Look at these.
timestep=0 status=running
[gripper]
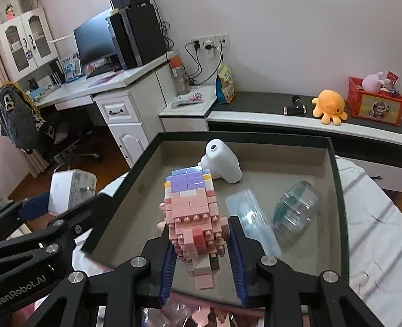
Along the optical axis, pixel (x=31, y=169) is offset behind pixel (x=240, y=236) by 1705mm.
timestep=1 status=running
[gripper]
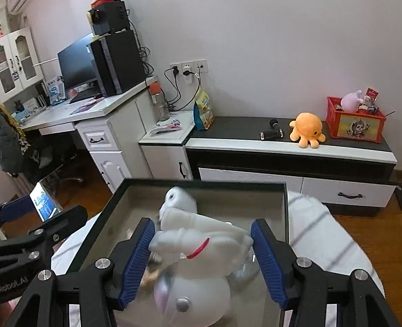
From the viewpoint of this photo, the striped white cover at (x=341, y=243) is 233mm away.
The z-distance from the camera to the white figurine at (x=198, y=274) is 93mm.
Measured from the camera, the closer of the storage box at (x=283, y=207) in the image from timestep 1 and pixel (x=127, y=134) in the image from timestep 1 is the storage box at (x=283, y=207) in the image from timestep 1.
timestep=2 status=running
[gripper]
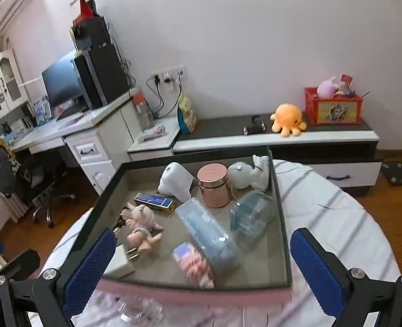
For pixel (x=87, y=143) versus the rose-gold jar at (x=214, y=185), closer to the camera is the rose-gold jar at (x=214, y=185).
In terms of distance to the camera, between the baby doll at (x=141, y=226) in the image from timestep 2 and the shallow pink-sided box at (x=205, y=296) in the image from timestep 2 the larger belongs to the baby doll.
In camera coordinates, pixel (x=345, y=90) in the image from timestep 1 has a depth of 955mm.
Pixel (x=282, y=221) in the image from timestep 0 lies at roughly 205mm from the camera.
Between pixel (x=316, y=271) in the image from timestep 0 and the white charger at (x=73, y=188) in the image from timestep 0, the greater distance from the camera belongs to pixel (x=316, y=271) in the image from timestep 0.
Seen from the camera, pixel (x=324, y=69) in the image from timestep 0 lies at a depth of 965mm.
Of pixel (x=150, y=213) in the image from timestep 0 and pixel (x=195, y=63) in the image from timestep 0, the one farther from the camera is pixel (x=195, y=63) in the image from timestep 0.
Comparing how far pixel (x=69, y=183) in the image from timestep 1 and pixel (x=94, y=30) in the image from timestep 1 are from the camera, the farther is pixel (x=69, y=183) in the image from timestep 1.
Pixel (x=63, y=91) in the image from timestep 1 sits 1629mm from the camera.
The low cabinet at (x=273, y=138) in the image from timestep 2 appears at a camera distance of 1013mm.
